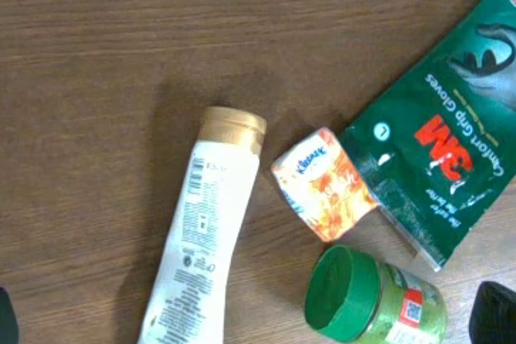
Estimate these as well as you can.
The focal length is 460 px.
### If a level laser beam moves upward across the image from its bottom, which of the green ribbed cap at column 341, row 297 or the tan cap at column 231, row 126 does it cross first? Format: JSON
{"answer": "the green ribbed cap"}

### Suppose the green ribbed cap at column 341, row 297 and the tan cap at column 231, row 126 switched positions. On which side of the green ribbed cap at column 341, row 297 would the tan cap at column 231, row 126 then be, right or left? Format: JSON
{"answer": "right"}

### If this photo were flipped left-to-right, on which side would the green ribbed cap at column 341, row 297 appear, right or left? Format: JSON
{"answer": "left"}

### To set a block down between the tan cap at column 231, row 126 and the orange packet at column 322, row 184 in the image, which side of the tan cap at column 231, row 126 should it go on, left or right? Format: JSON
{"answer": "right"}

